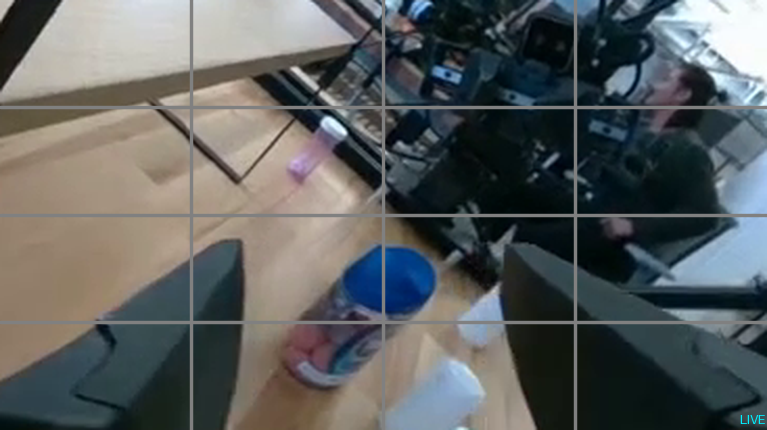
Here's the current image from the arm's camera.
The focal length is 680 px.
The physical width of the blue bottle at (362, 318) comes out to 45 mm.
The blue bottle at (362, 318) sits 371 mm from the camera.
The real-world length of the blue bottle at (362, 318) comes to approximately 103 mm.
